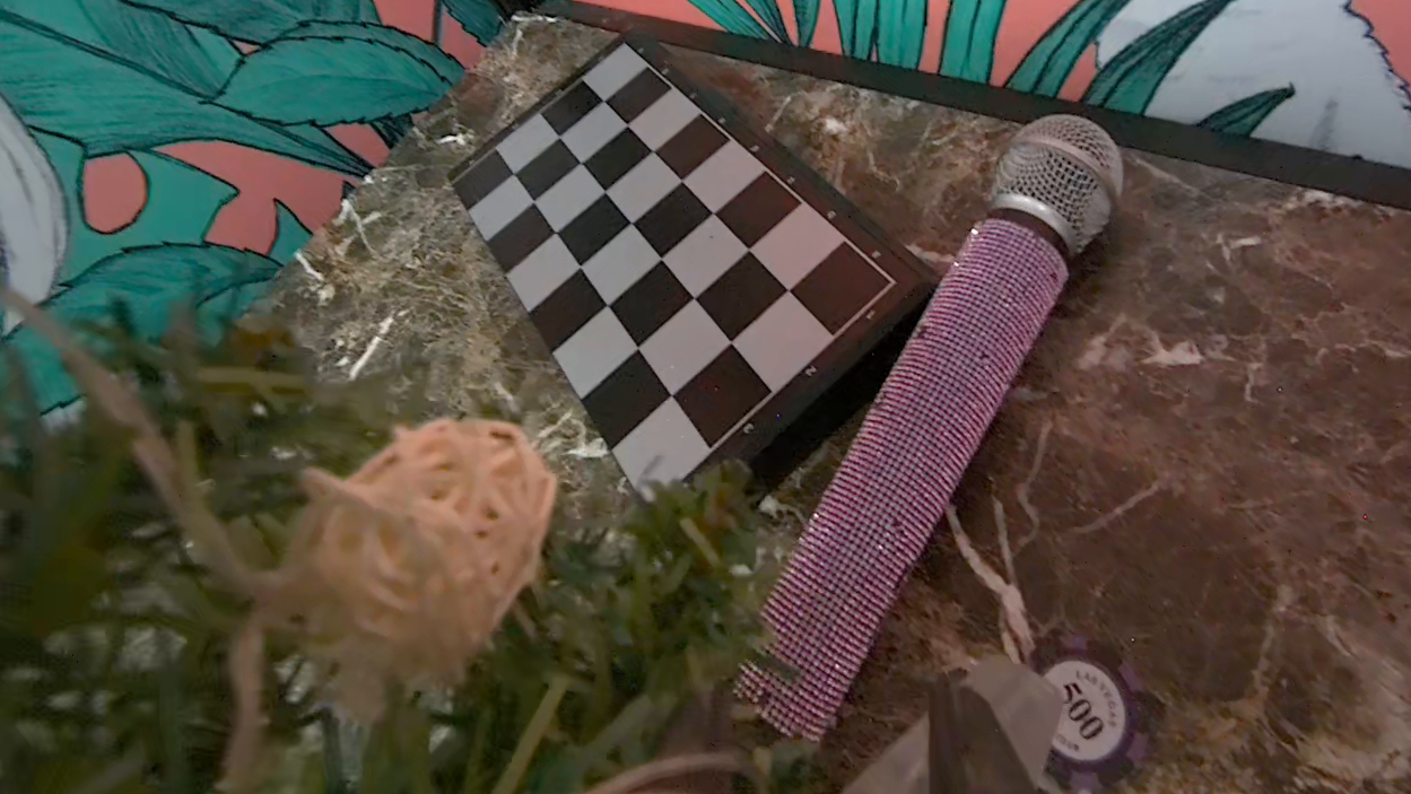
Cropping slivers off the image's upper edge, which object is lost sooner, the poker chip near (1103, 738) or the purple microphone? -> The purple microphone.
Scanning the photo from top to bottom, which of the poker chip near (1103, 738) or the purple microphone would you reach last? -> The poker chip.
